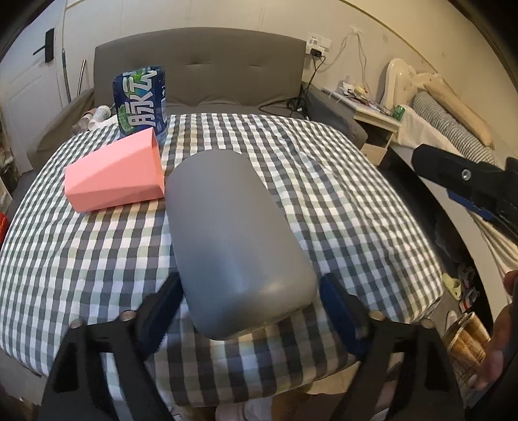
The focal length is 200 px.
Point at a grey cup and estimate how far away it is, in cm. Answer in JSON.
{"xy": [233, 239], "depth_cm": 8.6}
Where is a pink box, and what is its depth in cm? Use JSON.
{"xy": [113, 175], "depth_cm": 13.3}
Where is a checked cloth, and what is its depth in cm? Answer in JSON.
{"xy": [340, 201], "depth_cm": 21.2}
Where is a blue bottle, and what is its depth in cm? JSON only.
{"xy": [140, 96], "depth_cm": 17.0}
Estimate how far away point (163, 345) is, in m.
0.102
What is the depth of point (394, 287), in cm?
15.2
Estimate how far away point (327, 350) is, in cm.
11.1
